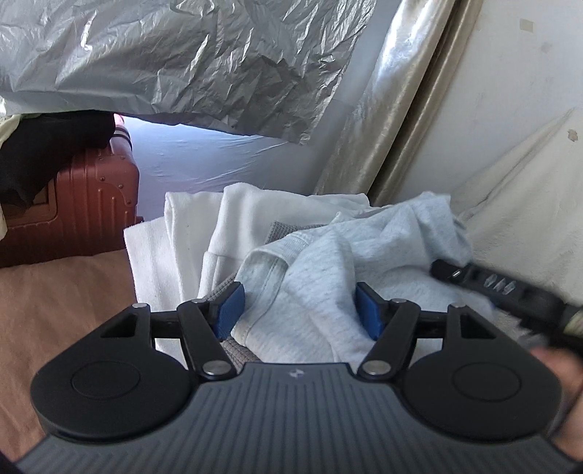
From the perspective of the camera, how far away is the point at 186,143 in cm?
62.2

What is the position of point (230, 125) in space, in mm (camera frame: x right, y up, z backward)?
(-154, 257, -581)

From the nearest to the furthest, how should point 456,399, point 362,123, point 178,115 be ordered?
point 456,399
point 178,115
point 362,123

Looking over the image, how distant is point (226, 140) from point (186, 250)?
0.59 meters

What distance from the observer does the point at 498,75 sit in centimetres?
68.0

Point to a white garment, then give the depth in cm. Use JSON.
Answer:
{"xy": [233, 222], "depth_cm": 17.8}

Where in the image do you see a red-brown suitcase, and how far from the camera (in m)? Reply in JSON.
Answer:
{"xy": [84, 204], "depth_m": 0.270}

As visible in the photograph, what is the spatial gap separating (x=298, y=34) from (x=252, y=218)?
0.59 meters

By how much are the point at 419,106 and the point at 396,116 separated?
0.18m

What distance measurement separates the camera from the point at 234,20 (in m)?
0.39

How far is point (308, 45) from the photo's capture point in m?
0.57

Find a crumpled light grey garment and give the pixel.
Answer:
(368,255)

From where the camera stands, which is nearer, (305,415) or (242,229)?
(305,415)

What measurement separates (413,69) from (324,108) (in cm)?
30.8

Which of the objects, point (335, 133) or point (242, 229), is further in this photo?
point (335, 133)

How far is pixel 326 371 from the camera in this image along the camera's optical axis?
0.06 m

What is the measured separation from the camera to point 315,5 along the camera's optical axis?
48.4cm

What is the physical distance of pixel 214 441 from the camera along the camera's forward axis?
40mm

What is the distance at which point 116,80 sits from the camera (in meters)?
0.32

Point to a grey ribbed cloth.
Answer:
[281,229]

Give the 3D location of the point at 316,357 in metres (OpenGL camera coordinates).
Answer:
(0.010, -0.060, -0.125)
